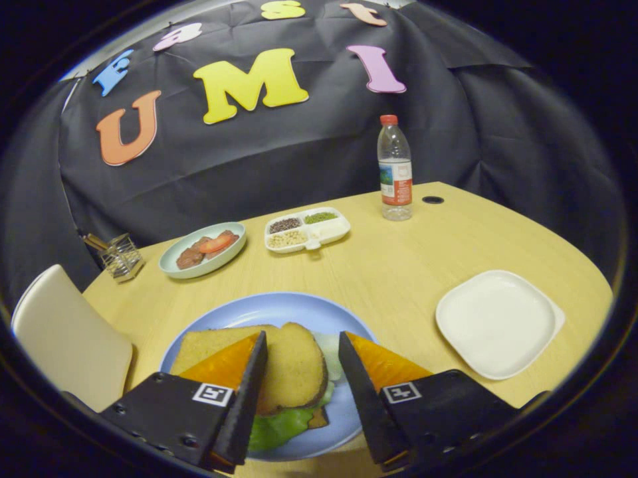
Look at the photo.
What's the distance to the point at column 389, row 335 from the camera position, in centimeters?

17.5 centimeters

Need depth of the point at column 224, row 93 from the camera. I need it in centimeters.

49.8 centimeters

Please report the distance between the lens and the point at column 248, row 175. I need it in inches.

25.1 inches

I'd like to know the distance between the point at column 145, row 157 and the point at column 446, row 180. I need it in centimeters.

116.0 centimeters

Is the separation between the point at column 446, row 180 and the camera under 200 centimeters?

yes

